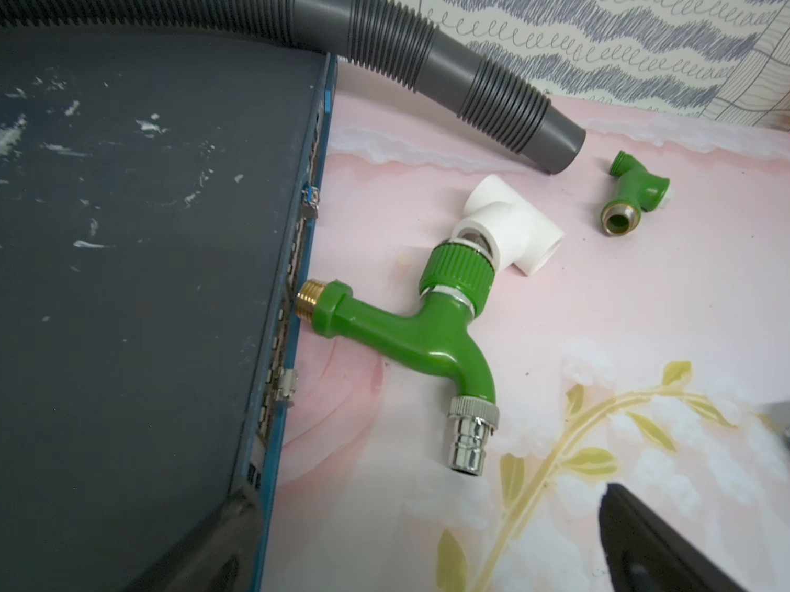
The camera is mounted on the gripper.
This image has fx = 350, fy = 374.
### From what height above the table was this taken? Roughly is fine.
168 mm

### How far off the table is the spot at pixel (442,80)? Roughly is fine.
52 mm

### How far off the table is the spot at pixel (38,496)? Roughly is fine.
40 mm

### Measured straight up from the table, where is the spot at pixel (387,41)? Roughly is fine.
65 mm

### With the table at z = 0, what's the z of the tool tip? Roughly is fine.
63 mm

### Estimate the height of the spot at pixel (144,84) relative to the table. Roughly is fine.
43 mm

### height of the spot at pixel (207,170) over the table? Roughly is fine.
43 mm

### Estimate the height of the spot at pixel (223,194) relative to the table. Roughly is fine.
42 mm

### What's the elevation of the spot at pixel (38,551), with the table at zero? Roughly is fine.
39 mm

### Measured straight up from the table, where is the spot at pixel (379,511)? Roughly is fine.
0 mm

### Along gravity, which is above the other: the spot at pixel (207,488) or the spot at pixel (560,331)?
the spot at pixel (207,488)

